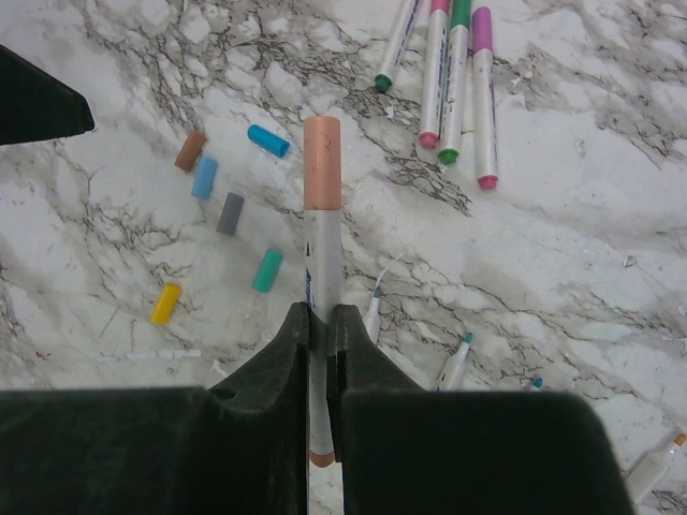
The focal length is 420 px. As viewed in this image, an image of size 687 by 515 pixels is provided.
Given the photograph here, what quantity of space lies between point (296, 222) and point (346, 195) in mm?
41

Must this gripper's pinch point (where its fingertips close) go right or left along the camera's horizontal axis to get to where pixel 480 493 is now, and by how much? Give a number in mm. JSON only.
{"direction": "right", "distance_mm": 16}

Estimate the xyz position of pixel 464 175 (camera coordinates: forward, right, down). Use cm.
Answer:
(28.6, 8.1, -5.7)

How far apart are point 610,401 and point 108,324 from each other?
0.36 meters

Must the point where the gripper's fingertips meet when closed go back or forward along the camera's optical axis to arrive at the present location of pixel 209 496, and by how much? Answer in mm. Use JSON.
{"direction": "back", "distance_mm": 114}

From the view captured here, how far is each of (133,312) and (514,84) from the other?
32.5cm

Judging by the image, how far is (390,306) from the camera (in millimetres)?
290

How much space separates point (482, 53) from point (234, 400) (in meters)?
0.28

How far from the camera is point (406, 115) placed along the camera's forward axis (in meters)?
0.30

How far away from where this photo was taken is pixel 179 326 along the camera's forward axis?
319 mm

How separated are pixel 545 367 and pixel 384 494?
275mm

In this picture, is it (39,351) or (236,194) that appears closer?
(236,194)

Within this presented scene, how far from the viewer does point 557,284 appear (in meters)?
0.27

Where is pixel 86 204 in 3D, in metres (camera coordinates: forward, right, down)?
(0.342, -0.211, -0.045)

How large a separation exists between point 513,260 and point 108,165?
0.32 metres

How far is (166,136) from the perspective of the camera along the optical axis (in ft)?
1.09

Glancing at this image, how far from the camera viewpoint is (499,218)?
28.0cm

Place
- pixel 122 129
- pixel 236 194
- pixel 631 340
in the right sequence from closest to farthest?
1. pixel 631 340
2. pixel 236 194
3. pixel 122 129

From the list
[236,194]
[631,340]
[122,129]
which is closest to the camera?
[631,340]

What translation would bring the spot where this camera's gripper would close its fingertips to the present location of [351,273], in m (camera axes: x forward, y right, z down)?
(0.148, 0.011, -0.009)

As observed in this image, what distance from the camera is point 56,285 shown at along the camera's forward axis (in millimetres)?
342

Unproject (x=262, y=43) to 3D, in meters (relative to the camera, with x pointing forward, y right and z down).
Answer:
(0.321, -0.063, -0.165)

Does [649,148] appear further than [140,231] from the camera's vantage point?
No

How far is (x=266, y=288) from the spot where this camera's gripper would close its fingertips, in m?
0.16

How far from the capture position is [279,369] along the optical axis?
87mm

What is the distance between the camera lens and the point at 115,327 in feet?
1.08
